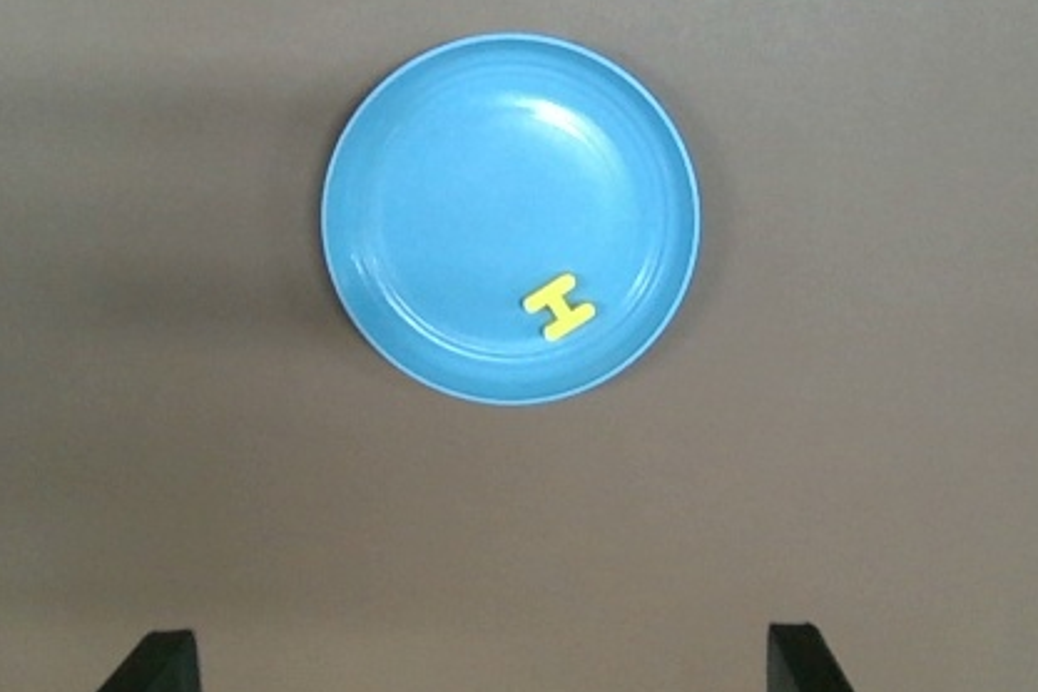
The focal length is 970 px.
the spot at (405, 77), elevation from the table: 2.1 cm.
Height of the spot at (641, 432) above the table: 0.0 cm.
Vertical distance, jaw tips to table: 37.7 cm.
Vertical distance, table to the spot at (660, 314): 2.2 cm.
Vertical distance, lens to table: 52.0 cm.
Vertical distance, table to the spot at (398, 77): 2.3 cm.
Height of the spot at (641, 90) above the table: 2.7 cm.
